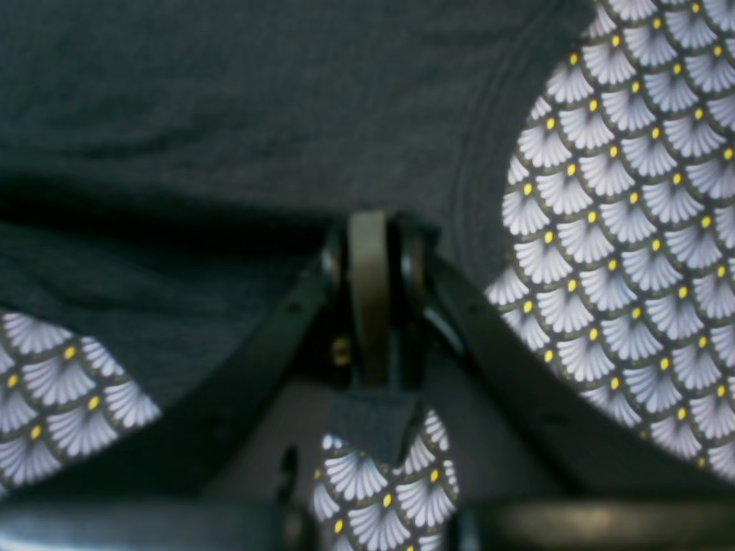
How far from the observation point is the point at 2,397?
0.686 ft

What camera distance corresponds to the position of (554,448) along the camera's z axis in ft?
0.165

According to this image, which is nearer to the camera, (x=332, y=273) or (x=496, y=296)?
(x=332, y=273)

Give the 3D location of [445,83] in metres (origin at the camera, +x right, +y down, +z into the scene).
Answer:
(0.043, -0.104, 0.224)

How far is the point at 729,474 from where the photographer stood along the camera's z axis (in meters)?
0.217

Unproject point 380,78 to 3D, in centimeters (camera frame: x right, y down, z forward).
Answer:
(0.7, -10.4, 22.2)

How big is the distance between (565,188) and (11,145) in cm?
28.5

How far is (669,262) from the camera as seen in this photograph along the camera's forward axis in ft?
0.727

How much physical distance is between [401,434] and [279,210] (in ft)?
0.429

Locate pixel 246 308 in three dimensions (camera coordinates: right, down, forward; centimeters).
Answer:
(-6.1, 1.6, 21.4)

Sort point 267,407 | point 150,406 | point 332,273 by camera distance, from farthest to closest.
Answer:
point 150,406 → point 332,273 → point 267,407

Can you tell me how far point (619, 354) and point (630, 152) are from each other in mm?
112

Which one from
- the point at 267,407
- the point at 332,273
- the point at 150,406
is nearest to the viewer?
the point at 267,407

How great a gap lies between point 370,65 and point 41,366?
0.224 metres

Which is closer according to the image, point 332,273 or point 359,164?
point 332,273

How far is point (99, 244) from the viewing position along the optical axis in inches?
8.46

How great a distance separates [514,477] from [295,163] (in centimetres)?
18.9

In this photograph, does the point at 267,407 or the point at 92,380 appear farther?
the point at 92,380

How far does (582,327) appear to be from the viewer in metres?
0.220

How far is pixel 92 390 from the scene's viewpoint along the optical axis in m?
0.211

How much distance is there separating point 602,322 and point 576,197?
69 mm

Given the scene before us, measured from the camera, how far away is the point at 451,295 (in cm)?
8.5

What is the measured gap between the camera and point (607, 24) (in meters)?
0.230
